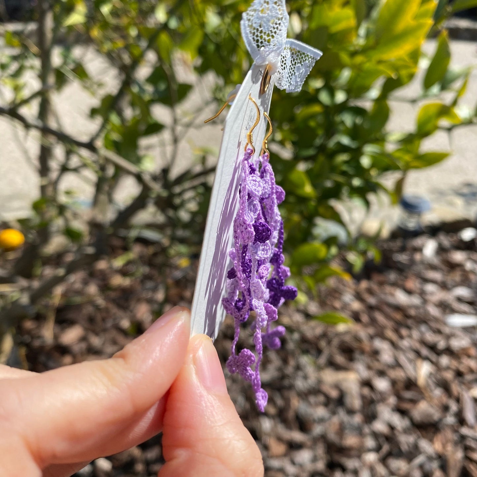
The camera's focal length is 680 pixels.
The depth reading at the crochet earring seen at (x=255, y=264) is 19cm.
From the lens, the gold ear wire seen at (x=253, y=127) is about 18cm away.
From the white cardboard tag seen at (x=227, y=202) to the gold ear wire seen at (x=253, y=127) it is 2cm.
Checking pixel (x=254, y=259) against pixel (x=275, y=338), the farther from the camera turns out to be pixel (x=275, y=338).
